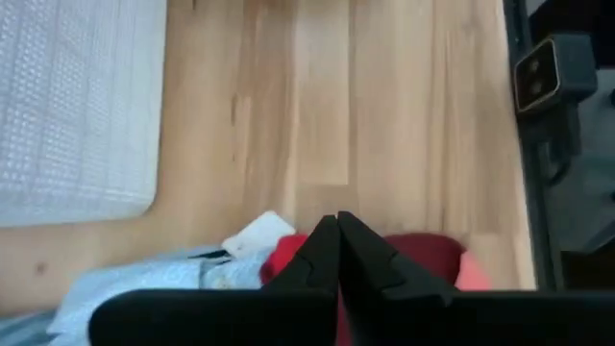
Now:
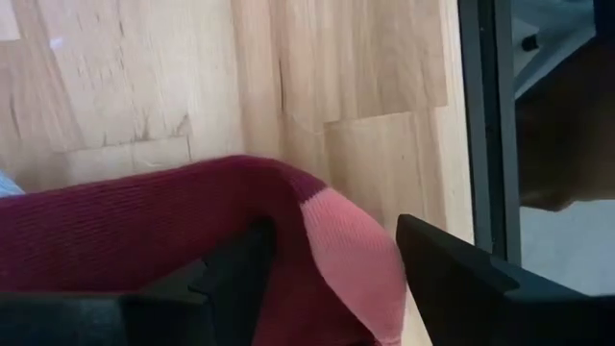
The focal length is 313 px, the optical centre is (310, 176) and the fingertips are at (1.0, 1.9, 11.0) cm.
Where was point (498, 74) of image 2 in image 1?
[545, 224]
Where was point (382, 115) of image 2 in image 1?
[488, 234]
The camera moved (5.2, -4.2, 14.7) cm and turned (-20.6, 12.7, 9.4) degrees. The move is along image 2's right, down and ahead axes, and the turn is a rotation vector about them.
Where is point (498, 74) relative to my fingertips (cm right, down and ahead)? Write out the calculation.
In image 1: (545, 224)
Lens distortion: too large to triangulate
Estimated depth ≈ 10.6 cm
Right of the camera = (x - centre x) × depth / focal length = (498 - 310) × 10.6 / 313 = 6.4 cm
Down from the camera = (y - centre y) × depth / focal length = (74 - 176) × 10.6 / 313 = -3.5 cm
Offset = (right, down, depth) - fingertips = (6.4, -3.5, 10.6) - (1.0, 1.9, 11.0) = (5.4, -5.4, -0.4) cm
Is that point where the fingertips would close? no
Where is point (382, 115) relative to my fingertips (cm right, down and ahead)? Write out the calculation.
In image 1: (488, 234)
Lens distortion: small, but the shift is too small to rely on once the turn is undone
Estimated depth ≈ 10.2 cm
Right of the camera = (x - centre x) × depth / focal length = (382 - 310) × 10.2 / 313 = 2.3 cm
Down from the camera = (y - centre y) × depth / focal length = (115 - 176) × 10.2 / 313 = -2.0 cm
Offset = (right, down, depth) - fingertips = (2.3, -2.0, 10.2) - (1.0, 1.9, 11.0) = (1.3, -3.9, -0.8) cm
Is that point where the fingertips would close? no
